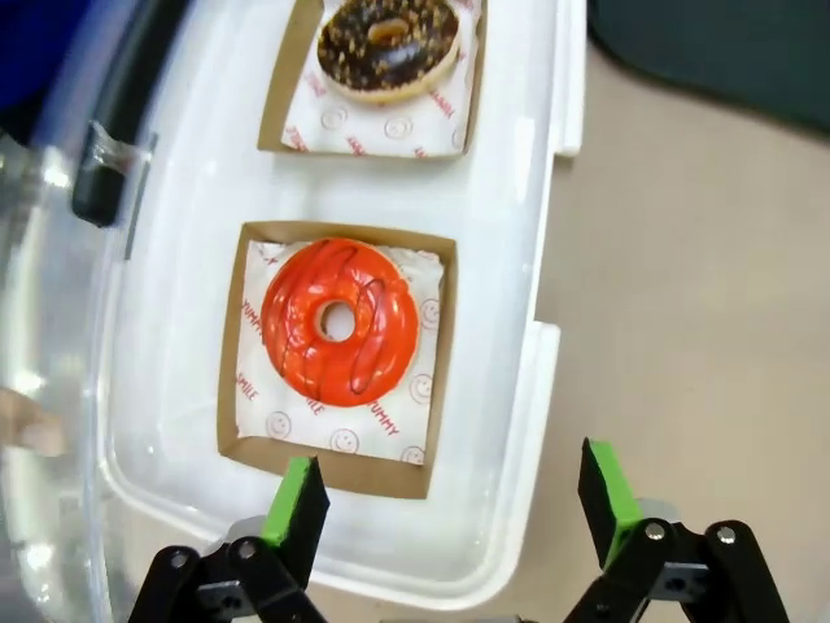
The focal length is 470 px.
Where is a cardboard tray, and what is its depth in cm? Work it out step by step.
Location: (361, 474)
Opposite edges: (223, 340), (447, 370)
Apparent span = √((447 − 223)² + (370 − 340)²) = 226 px
Real span ≈ 13.5 cm
Depth = focal length × real span ÷ apparent span = 470 × 13.5 ÷ 226 = 28.1 cm
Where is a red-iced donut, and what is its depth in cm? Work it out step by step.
Location: (346, 373)
Opposite edges: (304, 394), (377, 249)
Apparent span = √((377 − 304)² + (394 − 249)²) = 162 px
Real span ≈ 8.9 cm
Depth = focal length × real span ÷ apparent span = 470 × 8.9 ÷ 162 = 25.8 cm
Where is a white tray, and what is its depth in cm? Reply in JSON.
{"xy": [442, 552], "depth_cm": 26.2}
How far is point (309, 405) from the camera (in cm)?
28.4
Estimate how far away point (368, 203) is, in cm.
28.7
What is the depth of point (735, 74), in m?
0.25
